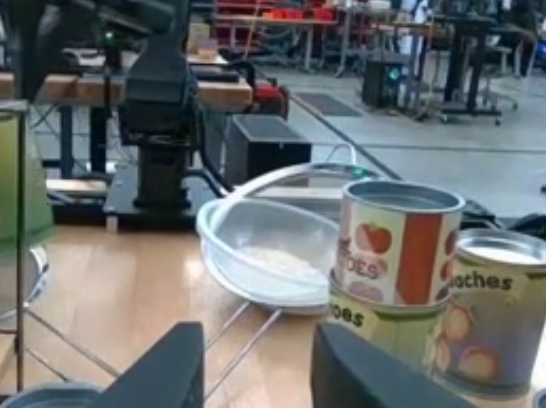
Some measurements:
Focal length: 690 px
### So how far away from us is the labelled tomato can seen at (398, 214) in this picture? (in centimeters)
~34.7 centimeters.

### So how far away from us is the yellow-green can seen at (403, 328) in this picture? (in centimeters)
~36.5 centimeters.

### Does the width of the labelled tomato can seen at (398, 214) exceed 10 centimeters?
Nope.

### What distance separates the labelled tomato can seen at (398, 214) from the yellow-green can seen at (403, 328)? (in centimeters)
~6.3 centimeters.

